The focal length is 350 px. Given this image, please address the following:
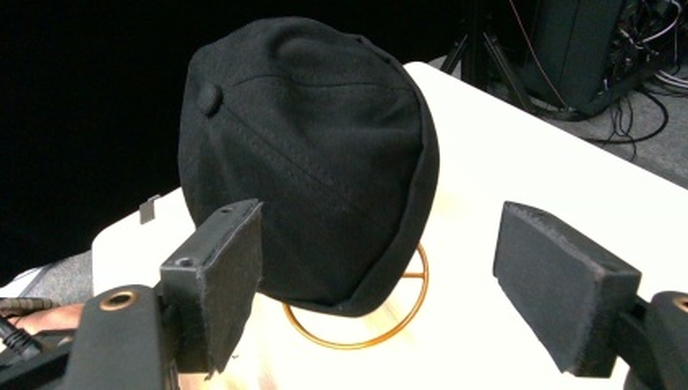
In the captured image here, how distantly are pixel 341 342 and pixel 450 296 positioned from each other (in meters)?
0.11

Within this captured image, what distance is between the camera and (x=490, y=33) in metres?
1.28

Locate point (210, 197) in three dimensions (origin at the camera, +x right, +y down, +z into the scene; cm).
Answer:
(-7.3, 0.1, 19.4)

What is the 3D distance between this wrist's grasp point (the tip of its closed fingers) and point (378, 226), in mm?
75

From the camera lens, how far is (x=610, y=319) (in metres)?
0.07

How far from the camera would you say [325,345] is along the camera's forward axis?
330mm

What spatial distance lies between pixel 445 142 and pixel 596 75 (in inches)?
39.60

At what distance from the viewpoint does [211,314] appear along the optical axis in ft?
0.23

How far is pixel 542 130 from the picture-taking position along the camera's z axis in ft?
1.45

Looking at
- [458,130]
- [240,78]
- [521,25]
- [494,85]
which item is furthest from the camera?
[494,85]

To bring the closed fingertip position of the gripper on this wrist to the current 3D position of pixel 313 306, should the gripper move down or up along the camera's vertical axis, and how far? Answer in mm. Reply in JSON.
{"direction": "down", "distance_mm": 56}

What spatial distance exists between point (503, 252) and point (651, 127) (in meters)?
1.51

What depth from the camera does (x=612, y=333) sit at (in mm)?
67

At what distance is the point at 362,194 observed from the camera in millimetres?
176

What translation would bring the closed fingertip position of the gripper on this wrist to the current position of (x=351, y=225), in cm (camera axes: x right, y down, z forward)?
(-0.5, 0.6, 6.5)

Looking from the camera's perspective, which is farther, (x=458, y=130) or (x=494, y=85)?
(x=494, y=85)

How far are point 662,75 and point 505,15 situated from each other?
0.62 meters

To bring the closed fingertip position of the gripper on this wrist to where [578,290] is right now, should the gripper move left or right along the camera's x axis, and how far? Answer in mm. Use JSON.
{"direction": "right", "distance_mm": 37}

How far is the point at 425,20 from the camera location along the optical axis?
1269 millimetres

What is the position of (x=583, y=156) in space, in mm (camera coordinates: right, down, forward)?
(277, -45, 402)

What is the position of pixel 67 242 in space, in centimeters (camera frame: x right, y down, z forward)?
(-90.3, 15.4, 114.6)

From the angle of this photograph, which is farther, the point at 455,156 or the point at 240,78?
the point at 455,156

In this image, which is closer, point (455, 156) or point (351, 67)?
point (351, 67)

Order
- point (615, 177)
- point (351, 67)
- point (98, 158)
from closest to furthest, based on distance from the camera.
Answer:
point (351, 67), point (615, 177), point (98, 158)

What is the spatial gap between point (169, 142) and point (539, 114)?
52.12 inches

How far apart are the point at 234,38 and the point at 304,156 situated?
0.09 m

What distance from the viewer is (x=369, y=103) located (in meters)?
0.19
